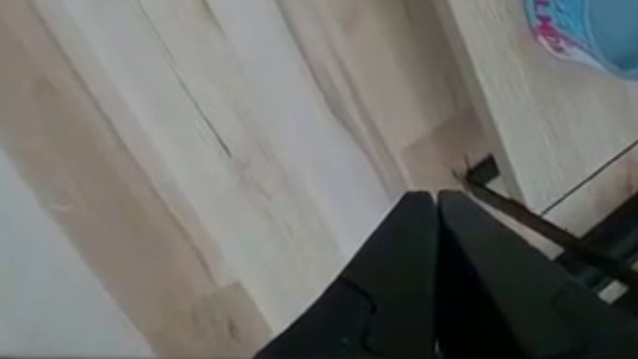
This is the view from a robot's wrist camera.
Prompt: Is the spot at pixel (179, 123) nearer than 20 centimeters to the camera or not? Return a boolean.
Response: false

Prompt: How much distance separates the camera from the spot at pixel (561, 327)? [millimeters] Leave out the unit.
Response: 64

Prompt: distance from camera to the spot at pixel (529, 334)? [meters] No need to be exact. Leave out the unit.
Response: 0.06

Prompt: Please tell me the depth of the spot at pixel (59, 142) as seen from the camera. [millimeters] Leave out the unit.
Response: 257

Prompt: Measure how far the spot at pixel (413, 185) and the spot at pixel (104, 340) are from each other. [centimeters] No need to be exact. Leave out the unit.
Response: 15

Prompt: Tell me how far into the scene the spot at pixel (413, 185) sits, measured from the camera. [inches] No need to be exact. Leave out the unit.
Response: 13

